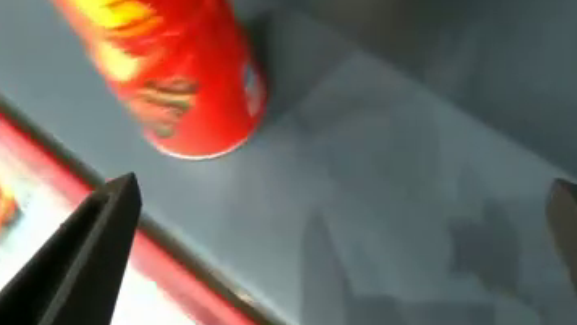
Question: How far apart, point to point, are the red strip near 167,269 and pixel 217,102? Use inches. A rough figure will do. Use a full sentence.
Answer: The segment joining the red strip near 167,269 and pixel 217,102 has a length of 3 in.

Question: Checking: how far is the red strip near 167,269 from my camera right now? Use inches. A rough figure will do. Use a full sentence.
Answer: The red strip near 167,269 has a depth from the camera of 10 in.

Question: What's the camera depth reading for pixel 73,168? Use inches. A rough figure will do. Use a full sentence.
Answer: Relative to the camera, pixel 73,168 sits at a depth of 12 in.

Question: Pixel 480,168: more than 6.3 in from the lens or not?
Answer: Yes

Question: Tell me if pixel 63,201 is nearer to the camera than 16 in.
Answer: Yes

